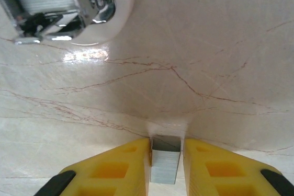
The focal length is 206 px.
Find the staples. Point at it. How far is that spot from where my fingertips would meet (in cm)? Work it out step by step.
Where the fingertips would meet: at (165, 149), depth ≈ 9.3 cm
Staples: at (166, 168), depth ≈ 9.6 cm
Forward = object depth - fingertip depth = 9.6 - 9.3 = 0.3 cm
Right of the fingertips ≈ 0.0 cm
Down from the fingertips ≈ 1.0 cm
Straight-line distance = √(forward² + right² + down²) = √(0.3² + 0.0² + 1.0²) = 1.0 cm
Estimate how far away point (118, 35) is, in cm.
6.4
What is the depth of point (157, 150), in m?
0.091
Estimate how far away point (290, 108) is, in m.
0.077
